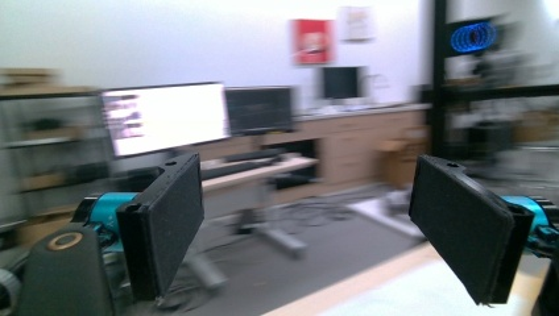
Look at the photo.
What distance separates pixel (231, 238) from pixel (87, 152)? Answer in centimetres. Return JSON.
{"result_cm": 178}
Let me know the depth of pixel (292, 33). Answer in centimetres. Return JSON.
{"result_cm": 318}
Check whether the distance from the camera to pixel (231, 238) is below 450 cm. Return JSON.
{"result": true}
Determine the distance from pixel (273, 94) to pixel (305, 107). Answer in centimetres. Return JSON.
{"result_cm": 142}
Please compute the straight-line distance between pixel (452, 237) and pixel (389, 78). Answer in centimetres. Return JSON.
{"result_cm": 402}
Is pixel (389, 78) or is pixel (87, 152) the farther one from the camera? Return JSON.
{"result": "pixel (389, 78)"}
Ranking pixel (305, 107) and pixel (452, 237) by distance from the camera, which comes out farther? Return JSON.
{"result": "pixel (305, 107)"}
